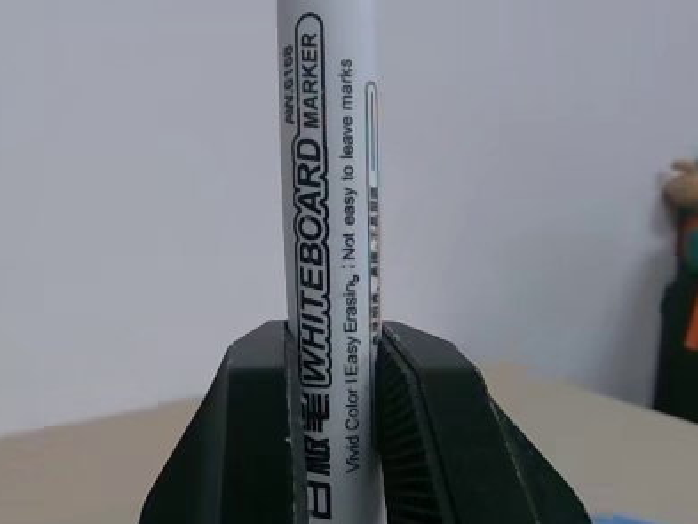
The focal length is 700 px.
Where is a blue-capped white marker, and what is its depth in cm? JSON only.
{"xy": [333, 285], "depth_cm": 8.7}
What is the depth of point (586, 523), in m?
0.063
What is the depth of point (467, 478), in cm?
6.4
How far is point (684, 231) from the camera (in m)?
1.062
